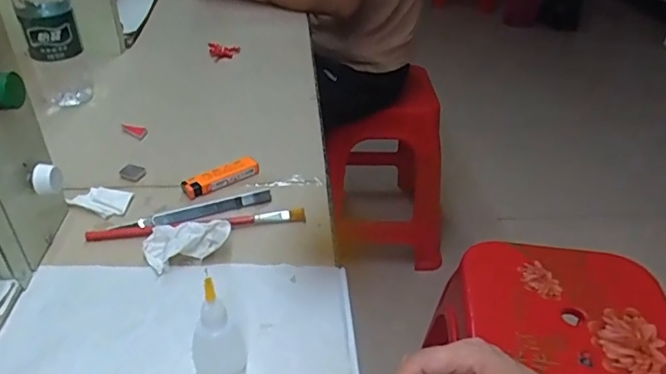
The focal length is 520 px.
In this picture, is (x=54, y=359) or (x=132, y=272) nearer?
(x=54, y=359)

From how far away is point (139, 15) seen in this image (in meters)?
0.933

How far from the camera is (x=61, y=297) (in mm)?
417

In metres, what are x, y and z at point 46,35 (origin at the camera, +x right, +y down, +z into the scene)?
(-0.339, -0.179, 0.615)

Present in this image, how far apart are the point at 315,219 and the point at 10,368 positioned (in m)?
0.264

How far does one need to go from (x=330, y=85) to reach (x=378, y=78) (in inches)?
4.25

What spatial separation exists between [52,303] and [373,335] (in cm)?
119.0

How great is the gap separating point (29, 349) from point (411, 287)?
46.27 inches

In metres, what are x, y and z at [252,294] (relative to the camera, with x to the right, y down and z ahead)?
(-0.064, 0.086, 0.415)

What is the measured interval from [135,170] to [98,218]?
76 millimetres

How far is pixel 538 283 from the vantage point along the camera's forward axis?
0.753m

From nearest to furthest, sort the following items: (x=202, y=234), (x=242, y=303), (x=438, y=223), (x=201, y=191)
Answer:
1. (x=242, y=303)
2. (x=202, y=234)
3. (x=201, y=191)
4. (x=438, y=223)

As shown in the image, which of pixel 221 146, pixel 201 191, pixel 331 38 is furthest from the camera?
pixel 331 38

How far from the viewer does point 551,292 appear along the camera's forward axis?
0.751 m

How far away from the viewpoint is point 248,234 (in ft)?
1.583

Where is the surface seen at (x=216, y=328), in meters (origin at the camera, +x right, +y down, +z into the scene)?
(-0.075, 0.091, 0.333)

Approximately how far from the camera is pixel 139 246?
45.8cm

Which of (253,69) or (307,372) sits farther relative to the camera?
(253,69)

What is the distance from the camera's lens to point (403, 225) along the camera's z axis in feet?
4.877

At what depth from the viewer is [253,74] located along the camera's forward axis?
775 millimetres

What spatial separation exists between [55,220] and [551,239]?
155.8cm

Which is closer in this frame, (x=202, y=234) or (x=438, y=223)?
(x=202, y=234)

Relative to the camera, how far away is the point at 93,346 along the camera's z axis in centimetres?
38.9
